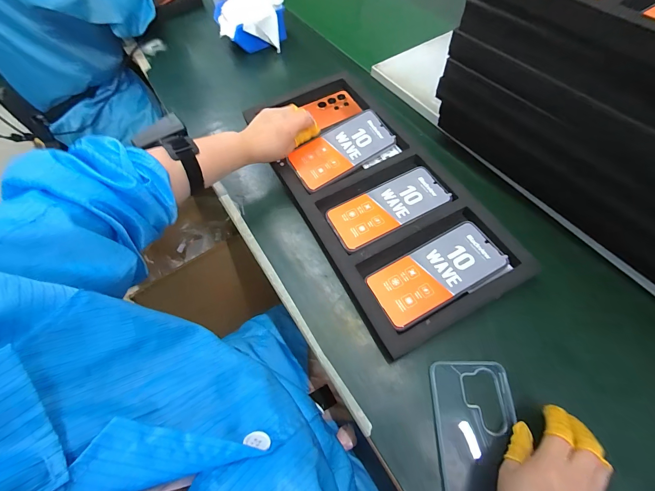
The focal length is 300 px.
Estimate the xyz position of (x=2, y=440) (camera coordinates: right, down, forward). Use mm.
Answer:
(-157, 94, 144)

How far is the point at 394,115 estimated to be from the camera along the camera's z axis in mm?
546

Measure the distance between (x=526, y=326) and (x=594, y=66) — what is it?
10.98 inches

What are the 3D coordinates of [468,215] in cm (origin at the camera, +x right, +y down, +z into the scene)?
(19.3, -4.2, 41.0)

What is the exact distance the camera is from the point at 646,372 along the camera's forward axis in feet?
1.082

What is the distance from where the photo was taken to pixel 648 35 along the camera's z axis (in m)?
0.241

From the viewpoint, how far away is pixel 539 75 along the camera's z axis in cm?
31.9

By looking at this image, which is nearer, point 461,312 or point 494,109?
point 461,312

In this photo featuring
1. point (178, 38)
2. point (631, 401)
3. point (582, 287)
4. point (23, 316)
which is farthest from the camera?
point (178, 38)

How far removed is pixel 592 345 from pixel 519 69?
0.329 m

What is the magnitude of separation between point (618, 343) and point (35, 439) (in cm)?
52.4

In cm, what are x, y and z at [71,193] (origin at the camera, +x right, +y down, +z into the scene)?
(-23.9, -4.9, 27.8)

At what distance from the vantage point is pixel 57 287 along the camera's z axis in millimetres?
194

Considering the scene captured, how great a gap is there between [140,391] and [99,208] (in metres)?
0.185

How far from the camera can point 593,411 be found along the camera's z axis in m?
0.318

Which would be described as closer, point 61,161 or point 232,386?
point 232,386

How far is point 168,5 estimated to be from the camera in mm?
772

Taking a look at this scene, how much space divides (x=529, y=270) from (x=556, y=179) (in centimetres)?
11.8

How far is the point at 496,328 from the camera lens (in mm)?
362

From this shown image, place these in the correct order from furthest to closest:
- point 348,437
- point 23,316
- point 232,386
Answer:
point 348,437, point 232,386, point 23,316

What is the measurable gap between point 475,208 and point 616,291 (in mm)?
193

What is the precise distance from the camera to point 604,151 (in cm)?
31.0

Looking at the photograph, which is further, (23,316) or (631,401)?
(631,401)
